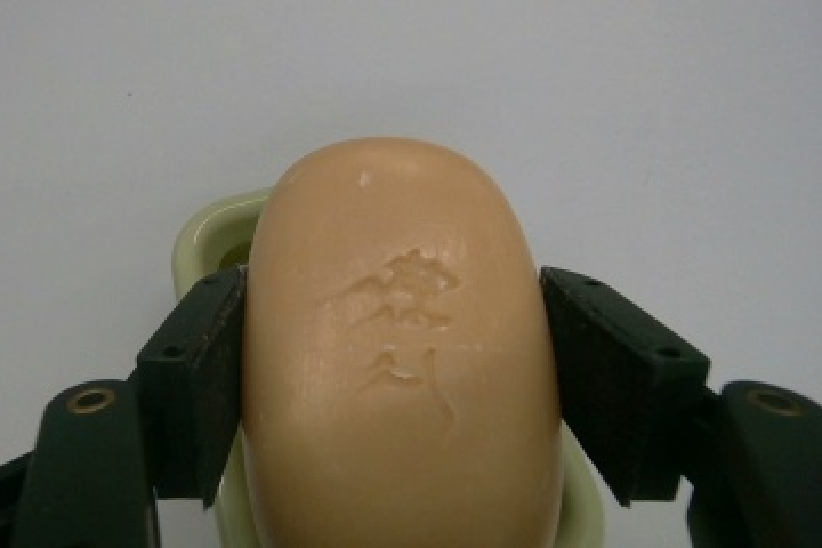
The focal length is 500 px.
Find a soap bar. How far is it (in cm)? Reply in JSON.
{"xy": [400, 416], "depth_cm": 7.2}
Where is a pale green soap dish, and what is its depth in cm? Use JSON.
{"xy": [213, 243], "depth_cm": 14.3}
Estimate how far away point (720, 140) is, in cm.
19.6
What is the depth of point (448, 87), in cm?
20.8
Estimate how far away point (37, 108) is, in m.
0.204
